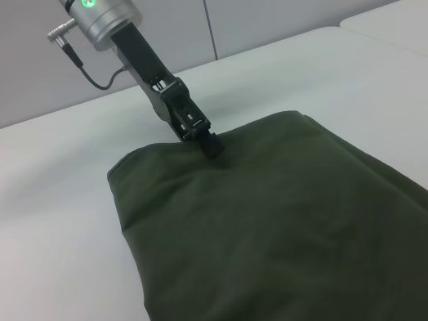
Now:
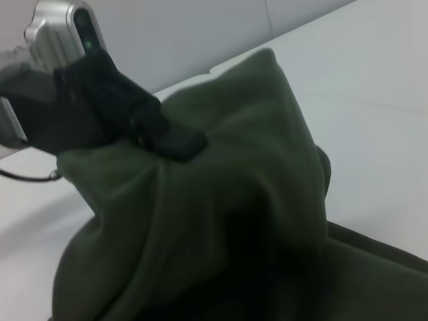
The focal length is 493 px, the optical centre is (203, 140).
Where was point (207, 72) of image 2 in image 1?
[337, 24]
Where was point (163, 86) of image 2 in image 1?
[287, 35]
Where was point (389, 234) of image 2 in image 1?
out of view
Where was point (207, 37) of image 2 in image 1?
out of view
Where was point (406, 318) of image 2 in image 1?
out of view
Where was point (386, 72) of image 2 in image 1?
out of view
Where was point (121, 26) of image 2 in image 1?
out of view
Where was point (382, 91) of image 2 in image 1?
out of view
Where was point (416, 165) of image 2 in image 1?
out of view
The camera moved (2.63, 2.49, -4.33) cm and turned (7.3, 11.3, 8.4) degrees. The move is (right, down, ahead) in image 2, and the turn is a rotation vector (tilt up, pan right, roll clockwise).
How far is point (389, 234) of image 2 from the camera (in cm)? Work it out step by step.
Same point in image 1: out of view, so can't triangulate
Estimated depth ~ 36.6 cm
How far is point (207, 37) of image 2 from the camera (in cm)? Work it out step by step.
Same point in image 1: out of view, so can't triangulate
Estimated depth ~ 94.7 cm
